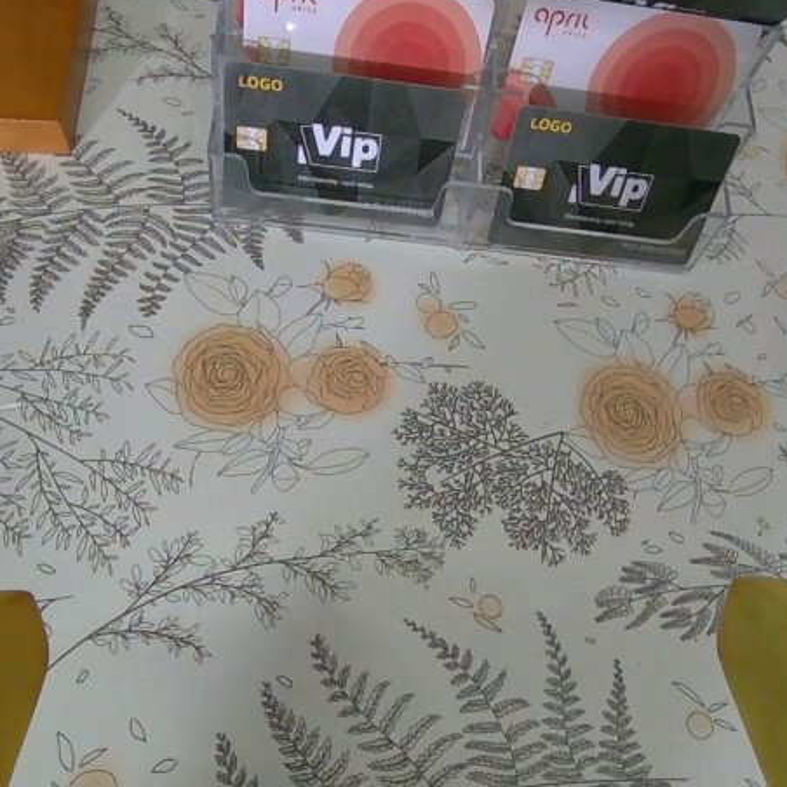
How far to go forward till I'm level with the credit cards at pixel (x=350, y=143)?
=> Approximately 19.3 cm.
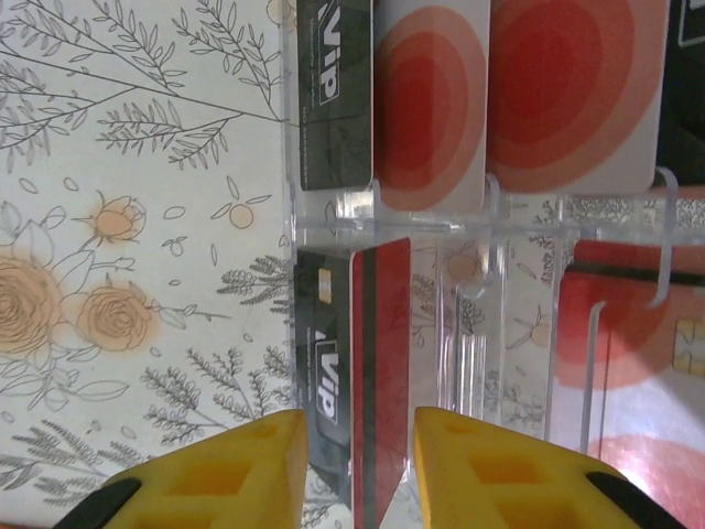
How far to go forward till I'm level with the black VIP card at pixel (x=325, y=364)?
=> Approximately 5.3 cm.
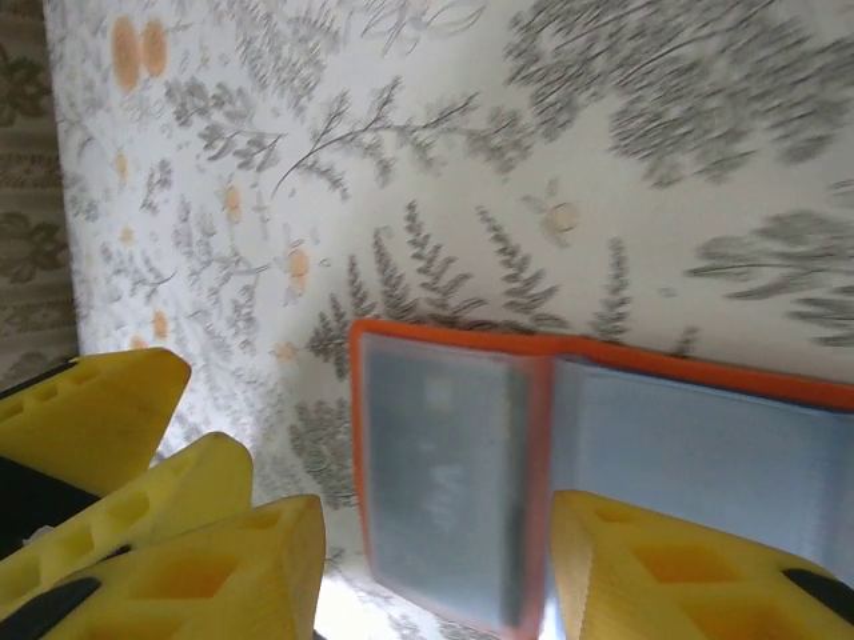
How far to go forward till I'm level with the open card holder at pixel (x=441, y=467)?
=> Approximately 6.2 cm.
